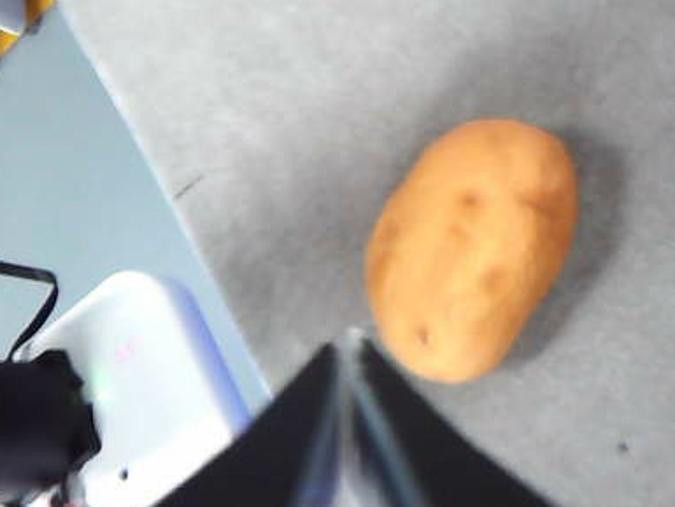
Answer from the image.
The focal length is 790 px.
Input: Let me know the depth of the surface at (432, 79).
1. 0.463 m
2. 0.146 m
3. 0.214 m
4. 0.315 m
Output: 4
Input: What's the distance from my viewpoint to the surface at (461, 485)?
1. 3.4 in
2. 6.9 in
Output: 1
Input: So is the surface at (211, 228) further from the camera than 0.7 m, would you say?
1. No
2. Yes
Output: 1
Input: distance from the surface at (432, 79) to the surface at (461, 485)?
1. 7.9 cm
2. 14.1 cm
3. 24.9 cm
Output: 3
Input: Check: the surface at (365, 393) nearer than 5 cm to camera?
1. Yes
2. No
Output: 2
